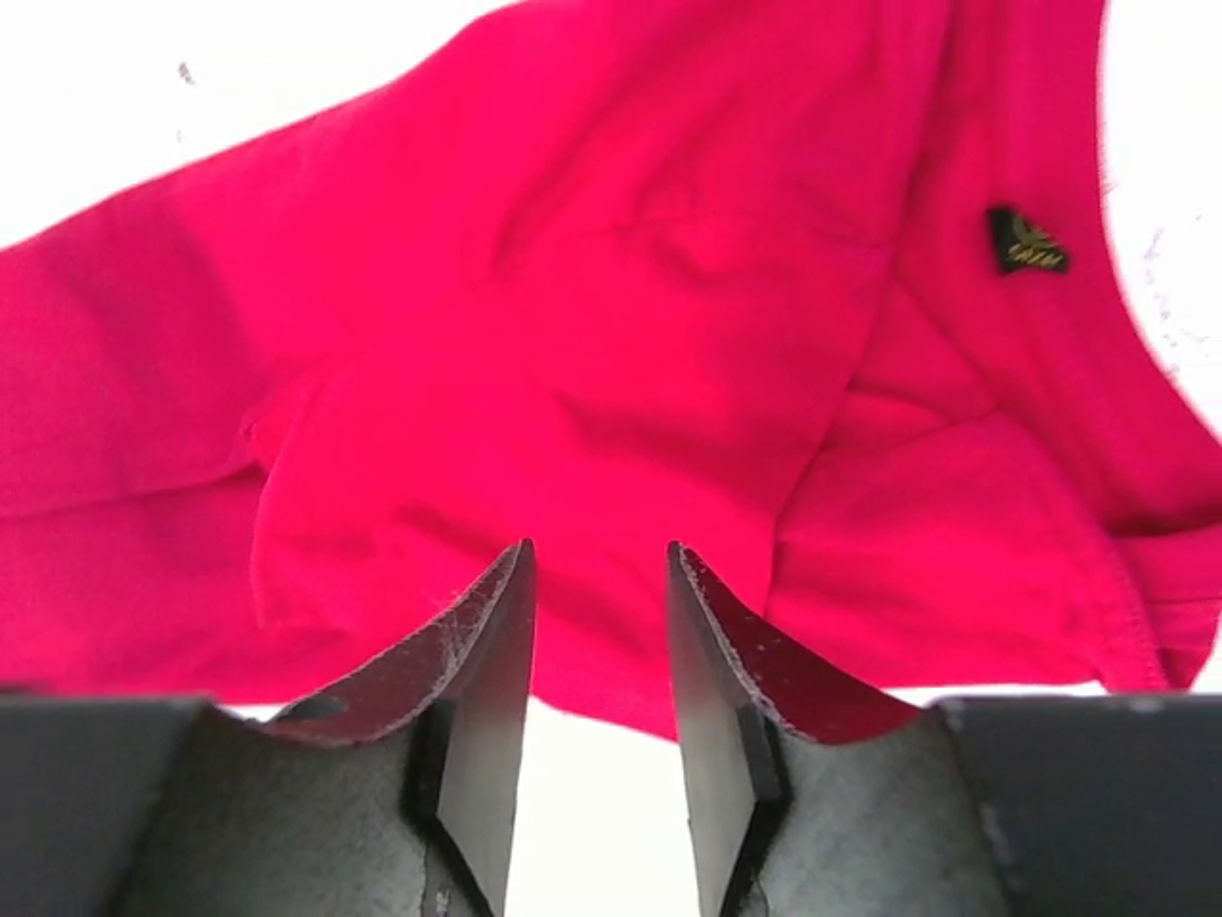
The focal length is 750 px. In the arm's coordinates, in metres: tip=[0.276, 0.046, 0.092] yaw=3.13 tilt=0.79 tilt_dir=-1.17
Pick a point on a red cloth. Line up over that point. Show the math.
Red cloth: at (634, 277)
Where the gripper would land: (687, 500)
Offset right in the picture ≈ -0.016 m
Offset up in the picture ≈ 0.062 m
Picture right, in the arm's axes = (cos(yaw), sin(yaw)) = (cos(3.13), sin(3.13)) = (-1.000, 0.012)
Picture up, in the arm's axes = (-sin(yaw), cos(yaw)) = (-0.012, -1.000)
Move = offset right · picture right + offset up · picture up = -0.016 · (-1.000, 0.012) + 0.062 · (-0.012, -1.000) = (0.015, -0.062) m
Target = tip + move = (0.276, 0.046) + (0.015, -0.062) = (0.291, -0.016) m
Distance to move = √(0.015² + (-0.062)²) = 0.064 m
Lined up to begin with (within 0.02 m)? 0.064 ≥ 0.02, so no
